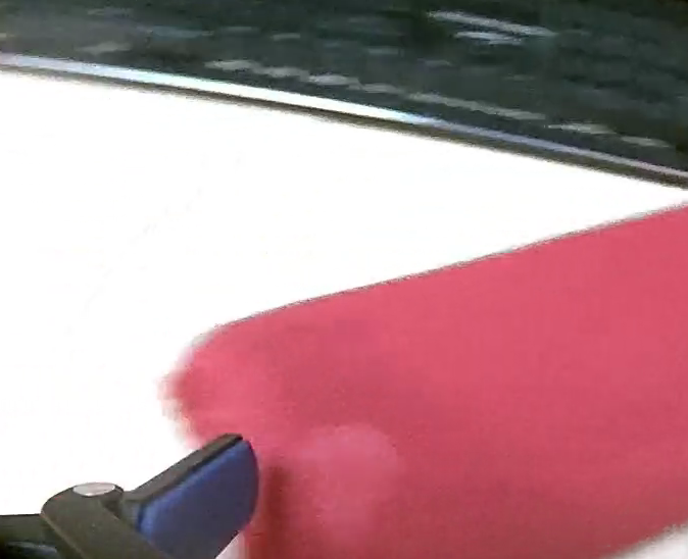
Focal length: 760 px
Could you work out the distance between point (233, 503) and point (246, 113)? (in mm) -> 244 mm
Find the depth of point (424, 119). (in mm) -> 328 mm
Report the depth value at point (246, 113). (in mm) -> 344 mm
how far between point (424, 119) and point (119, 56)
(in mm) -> 151 mm
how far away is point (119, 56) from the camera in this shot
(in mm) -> 349 mm
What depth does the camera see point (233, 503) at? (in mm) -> 129 mm
